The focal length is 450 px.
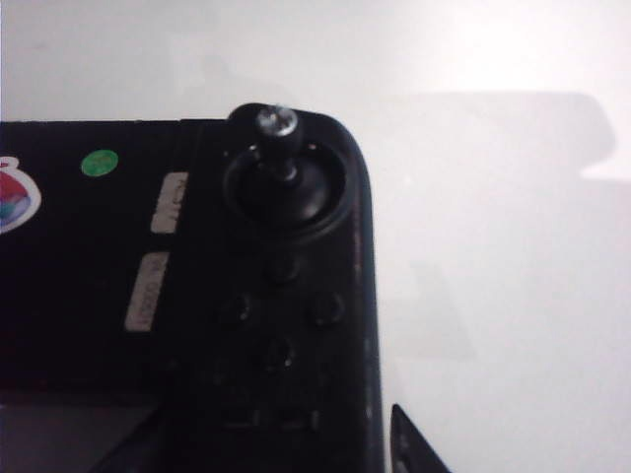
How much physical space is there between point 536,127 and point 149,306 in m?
0.140

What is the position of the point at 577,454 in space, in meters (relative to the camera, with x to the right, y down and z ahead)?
(0.065, 0.056, 0.114)

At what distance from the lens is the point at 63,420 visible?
0.115m

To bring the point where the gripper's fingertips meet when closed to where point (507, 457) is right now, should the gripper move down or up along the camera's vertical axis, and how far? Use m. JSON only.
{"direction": "down", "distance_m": 0.019}

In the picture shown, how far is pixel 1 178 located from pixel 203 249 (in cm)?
6.1

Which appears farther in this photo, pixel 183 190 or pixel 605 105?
pixel 605 105

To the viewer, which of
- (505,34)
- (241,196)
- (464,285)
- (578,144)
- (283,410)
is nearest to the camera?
(283,410)

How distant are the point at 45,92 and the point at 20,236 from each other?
0.089 m

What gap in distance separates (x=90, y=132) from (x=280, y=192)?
0.200 feet

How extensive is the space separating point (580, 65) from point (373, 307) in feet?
0.470

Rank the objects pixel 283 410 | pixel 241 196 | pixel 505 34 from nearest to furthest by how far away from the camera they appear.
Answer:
pixel 283 410 < pixel 241 196 < pixel 505 34

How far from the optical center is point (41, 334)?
9.7cm

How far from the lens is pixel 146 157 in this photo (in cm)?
12.0

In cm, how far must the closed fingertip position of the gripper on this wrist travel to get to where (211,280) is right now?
3.1

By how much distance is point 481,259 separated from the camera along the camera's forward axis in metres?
0.137

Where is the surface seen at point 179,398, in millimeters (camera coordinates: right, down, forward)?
(-27, 31, 86)

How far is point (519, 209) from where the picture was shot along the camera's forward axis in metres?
0.146

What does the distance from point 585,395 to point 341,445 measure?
3.14 inches

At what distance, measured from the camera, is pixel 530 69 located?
0.172 metres

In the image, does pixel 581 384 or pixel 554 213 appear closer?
pixel 581 384

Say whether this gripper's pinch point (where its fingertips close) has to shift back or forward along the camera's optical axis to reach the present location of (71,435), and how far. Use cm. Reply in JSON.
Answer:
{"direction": "forward", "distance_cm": 1.8}

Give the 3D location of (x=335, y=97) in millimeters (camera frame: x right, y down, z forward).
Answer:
(5, -52, 170)

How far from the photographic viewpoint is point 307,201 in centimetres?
10.0

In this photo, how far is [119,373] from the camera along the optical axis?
92 mm

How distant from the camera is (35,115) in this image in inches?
6.60

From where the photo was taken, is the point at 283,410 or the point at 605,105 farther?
the point at 605,105

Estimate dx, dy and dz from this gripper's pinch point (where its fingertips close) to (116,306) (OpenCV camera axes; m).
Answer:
(-0.036, -0.021, 0.004)
